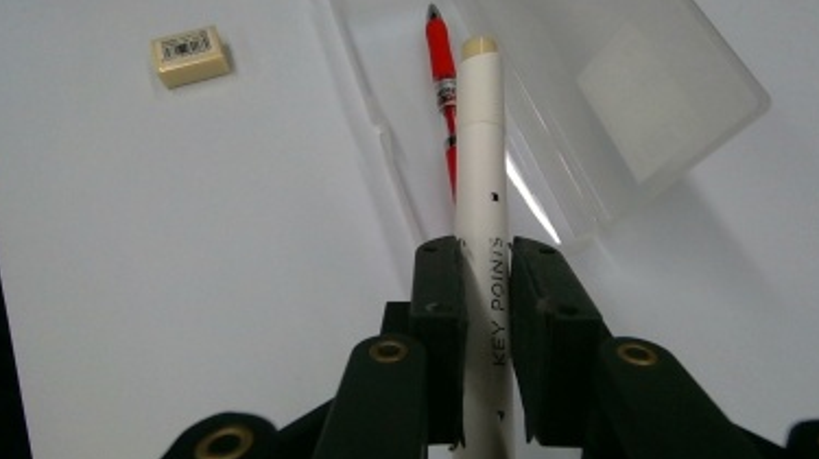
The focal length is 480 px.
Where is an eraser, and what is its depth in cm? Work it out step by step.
Pixel: (186, 53)
Endpoints: (156, 65), (222, 48)
Size in pixels = √((222 − 156)² + (65 − 48)²) = 68 px
True size ≈ 3.2 cm
Depth = focal length × true size ÷ size in pixels = 480 × 3.2 ÷ 68 = 22.6 cm
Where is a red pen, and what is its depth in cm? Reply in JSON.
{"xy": [437, 36], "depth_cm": 24.3}
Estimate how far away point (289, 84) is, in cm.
24.2
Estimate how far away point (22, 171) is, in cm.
21.8
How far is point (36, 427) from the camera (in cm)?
17.4
